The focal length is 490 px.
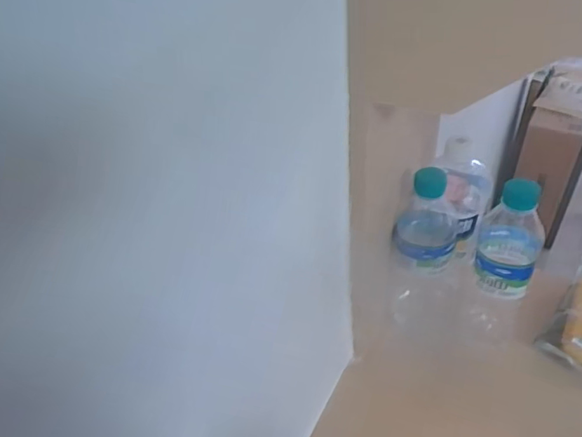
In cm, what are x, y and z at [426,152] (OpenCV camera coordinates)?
(16.3, -7.9, 58.9)

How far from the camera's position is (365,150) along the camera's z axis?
0.392 metres

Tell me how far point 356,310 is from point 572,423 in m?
0.265

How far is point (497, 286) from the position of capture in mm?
508

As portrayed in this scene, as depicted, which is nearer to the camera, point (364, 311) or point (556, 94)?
point (364, 311)

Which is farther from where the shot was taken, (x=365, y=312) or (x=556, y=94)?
(x=556, y=94)

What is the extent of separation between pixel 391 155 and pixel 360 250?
3.78 inches

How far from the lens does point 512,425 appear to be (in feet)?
1.797

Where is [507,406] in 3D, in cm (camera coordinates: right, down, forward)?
(24.7, 21.4, 55.8)

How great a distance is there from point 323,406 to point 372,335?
10.3 centimetres

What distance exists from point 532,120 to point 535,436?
147.9 centimetres

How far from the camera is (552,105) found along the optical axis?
1.825 meters

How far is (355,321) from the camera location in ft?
1.809

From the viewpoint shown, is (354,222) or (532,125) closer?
(354,222)

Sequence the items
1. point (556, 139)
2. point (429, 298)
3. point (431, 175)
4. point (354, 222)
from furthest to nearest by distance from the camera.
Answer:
point (556, 139) > point (429, 298) > point (431, 175) > point (354, 222)

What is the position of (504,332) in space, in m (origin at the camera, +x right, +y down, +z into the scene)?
(0.259, 0.138, 0.595)

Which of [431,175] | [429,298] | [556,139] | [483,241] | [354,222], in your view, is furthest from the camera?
[556,139]

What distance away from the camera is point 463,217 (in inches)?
20.72

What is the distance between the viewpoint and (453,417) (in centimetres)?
55.8

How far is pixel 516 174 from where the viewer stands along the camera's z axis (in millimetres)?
1844

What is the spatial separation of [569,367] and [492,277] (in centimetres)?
15.3

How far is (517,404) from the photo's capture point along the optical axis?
0.558 meters

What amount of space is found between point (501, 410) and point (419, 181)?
0.285 metres
